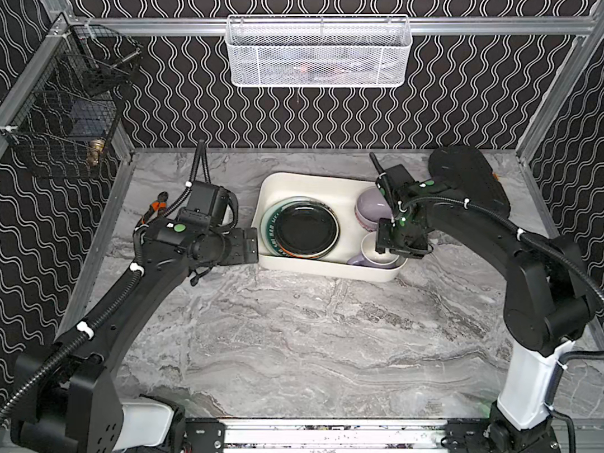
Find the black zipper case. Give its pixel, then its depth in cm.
(475, 167), 111.0 cm
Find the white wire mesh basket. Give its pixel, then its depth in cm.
(369, 55), 96.3 cm
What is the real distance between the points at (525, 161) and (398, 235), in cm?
70.2
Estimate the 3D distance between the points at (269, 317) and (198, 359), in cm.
16.7
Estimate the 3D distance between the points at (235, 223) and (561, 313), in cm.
50.2
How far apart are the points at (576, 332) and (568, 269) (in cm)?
9.2
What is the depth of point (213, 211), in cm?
66.5
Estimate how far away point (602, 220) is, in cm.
92.7
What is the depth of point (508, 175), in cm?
117.3
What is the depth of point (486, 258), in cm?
57.9
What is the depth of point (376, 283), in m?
0.96
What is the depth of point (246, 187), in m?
1.14
